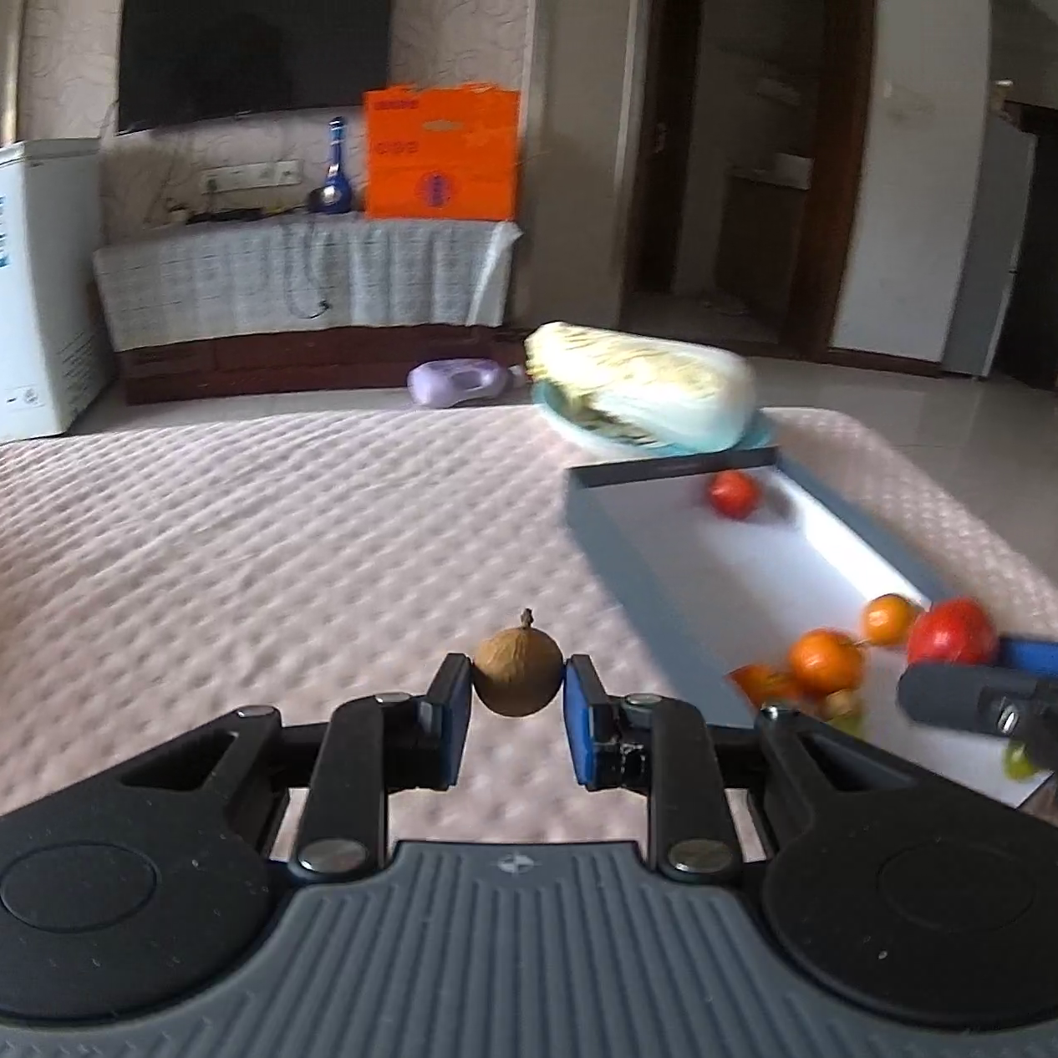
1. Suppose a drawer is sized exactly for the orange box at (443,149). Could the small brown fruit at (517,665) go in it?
yes
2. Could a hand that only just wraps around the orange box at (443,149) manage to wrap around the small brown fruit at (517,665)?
yes
